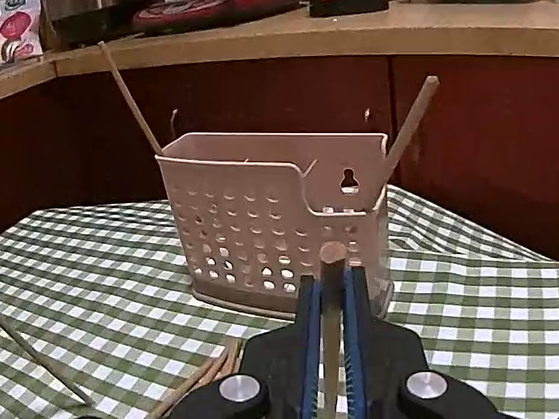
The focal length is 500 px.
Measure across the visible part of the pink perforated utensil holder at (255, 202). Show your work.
Real span ≈ 15.6 cm
Opposite edges: (274, 314), (275, 134)
Apparent span = √((275 − 274)² + (314 − 134)²) = 180 px
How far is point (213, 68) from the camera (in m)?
0.804
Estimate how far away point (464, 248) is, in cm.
59.1
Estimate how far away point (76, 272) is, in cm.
51.0
